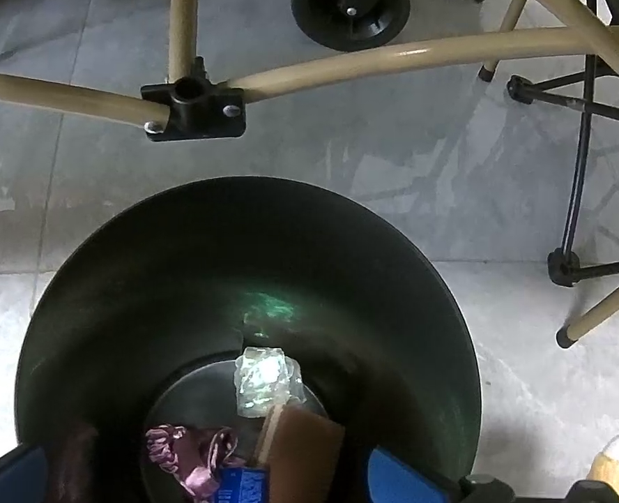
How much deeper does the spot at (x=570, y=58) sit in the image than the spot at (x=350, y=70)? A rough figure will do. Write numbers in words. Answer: sixty-three centimetres
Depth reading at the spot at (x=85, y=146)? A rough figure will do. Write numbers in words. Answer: sixty-one centimetres
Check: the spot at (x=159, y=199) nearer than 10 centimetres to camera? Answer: no
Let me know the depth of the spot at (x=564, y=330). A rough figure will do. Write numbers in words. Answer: fifty-seven centimetres
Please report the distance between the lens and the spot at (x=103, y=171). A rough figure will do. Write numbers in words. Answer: sixty centimetres
